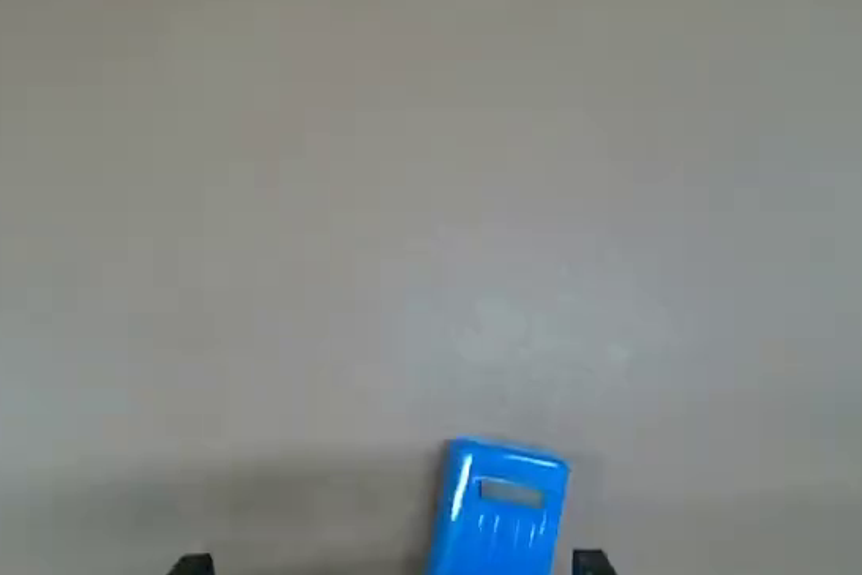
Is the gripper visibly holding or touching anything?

No, nothing that can be seen

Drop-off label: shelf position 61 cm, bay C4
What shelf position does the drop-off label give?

61 cm

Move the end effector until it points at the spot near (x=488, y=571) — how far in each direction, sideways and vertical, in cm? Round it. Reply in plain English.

Just 3 cm right and 6 cm down.

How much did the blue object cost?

Can't tell from the photo

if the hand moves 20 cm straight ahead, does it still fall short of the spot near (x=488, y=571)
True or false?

False.

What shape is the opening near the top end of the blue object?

The opening is a narrow rectangle.

